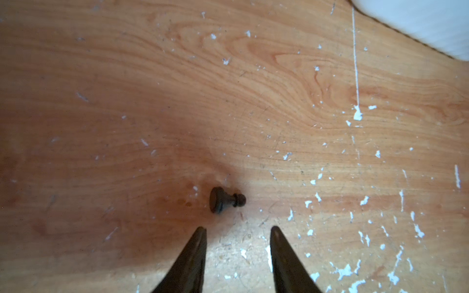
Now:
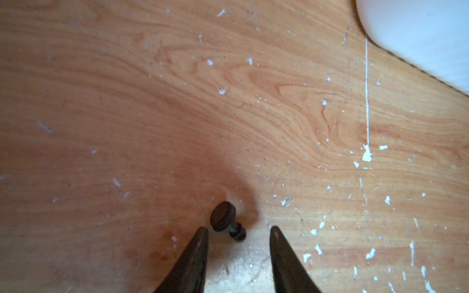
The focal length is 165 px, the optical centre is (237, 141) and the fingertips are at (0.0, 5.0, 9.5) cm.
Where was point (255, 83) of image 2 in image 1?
[254, 53]
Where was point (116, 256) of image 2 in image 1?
[149, 202]
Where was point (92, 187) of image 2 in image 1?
[125, 146]
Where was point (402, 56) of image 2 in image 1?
[386, 22]
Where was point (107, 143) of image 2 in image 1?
[133, 110]
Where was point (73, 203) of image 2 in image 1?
[112, 160]
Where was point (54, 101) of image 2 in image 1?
[87, 75]
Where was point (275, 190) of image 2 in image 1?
[277, 147]
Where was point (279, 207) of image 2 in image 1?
[281, 161]
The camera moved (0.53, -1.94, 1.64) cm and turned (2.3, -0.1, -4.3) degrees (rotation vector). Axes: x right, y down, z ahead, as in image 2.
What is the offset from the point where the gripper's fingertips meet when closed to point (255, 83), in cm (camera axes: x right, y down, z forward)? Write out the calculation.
In image 1: (254, 53)
Lens distortion: small, but non-square pixels can throw off triangulation
Depth ≈ 10.9 cm
Right of the camera ≈ 1.2 cm
Down from the camera ≈ -3.6 cm
From the fingertips = (right, down, depth) − fingertips = (1.2, -3.6, 10.9) − (0.0, 5.0, 9.5) = (1.2, -8.6, 1.4) cm
If I closed now, would that point be between the fingertips? no
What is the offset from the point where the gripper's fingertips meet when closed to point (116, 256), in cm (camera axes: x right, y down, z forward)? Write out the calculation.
In image 1: (149, 202)
Lens distortion: small
With the camera's turn undone = (149, 202) rotated by (-2.3, 0.1, 4.3) degrees = (143, 203)
Shift in y = 203 − 256 = -53 px
Pixels from centre = 203 − 141 = 62 px
Depth = (focal length × move down − pixels from centre × move ahead) / shift = (165 × (-1.94) − 62 × 1.64) / (-53) = (-320.1 − 101.68) / (-53) = -421.78 / (-53) = 8.0 cm
Right of the camera ≈ -5.9 cm
Down from the camera ≈ 5.2 cm
From the fingertips = (right, down, depth) − fingertips = (-5.9, 5.2, 8.0) − (0.0, 5.0, 9.5) = (-5.9, 0.2, -1.5) cm
If I closed now, would that point be between the fingertips? no
